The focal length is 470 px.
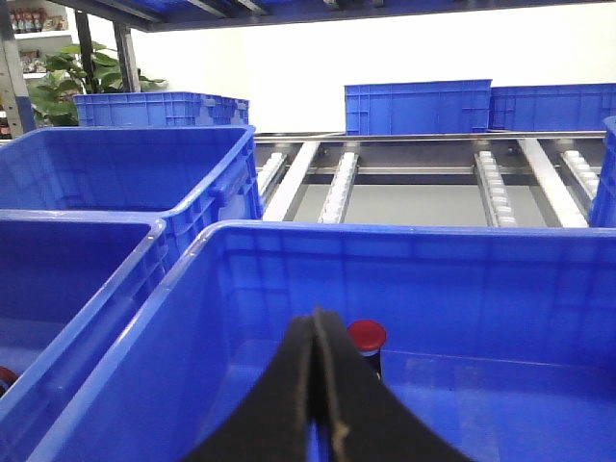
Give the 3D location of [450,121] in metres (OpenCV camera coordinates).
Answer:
(0.393, -0.280, 1.335)

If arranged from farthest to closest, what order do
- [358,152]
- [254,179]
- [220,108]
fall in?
1. [220,108]
2. [358,152]
3. [254,179]

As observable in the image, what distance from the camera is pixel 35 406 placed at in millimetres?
333

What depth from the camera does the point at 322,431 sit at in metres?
0.095

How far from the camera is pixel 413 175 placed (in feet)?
3.487

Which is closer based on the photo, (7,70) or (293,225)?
(293,225)

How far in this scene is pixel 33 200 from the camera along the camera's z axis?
86.3 cm

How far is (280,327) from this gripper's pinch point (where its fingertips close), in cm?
43.0

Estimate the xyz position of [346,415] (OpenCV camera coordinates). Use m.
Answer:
(0.005, 0.030, 0.073)

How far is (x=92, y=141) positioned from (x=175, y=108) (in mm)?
722

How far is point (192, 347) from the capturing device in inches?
17.25

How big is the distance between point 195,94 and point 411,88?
2.374ft

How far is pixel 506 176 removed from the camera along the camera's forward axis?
1006mm

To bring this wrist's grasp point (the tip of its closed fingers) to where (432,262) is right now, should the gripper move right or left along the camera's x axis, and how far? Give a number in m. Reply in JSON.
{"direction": "right", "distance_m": 0.116}

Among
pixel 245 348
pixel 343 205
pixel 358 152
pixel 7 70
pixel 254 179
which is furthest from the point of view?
pixel 7 70

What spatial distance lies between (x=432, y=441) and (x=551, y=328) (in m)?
0.461

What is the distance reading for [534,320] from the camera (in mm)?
465

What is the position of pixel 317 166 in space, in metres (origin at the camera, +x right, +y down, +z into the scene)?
(0.013, -0.128, 1.102)

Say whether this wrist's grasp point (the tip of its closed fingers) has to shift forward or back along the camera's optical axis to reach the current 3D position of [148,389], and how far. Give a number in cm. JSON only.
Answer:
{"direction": "forward", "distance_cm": 25.0}

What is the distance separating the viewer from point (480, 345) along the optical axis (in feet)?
1.612

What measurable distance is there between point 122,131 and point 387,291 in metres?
0.576

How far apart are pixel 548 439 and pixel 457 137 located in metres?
0.728

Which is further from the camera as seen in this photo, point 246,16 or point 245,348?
point 246,16

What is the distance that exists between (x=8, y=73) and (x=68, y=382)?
1.494 m

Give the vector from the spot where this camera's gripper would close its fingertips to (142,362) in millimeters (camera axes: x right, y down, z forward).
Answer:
(-128, 75, 242)

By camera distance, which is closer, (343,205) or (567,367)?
(567,367)

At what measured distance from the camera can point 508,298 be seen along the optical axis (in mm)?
458
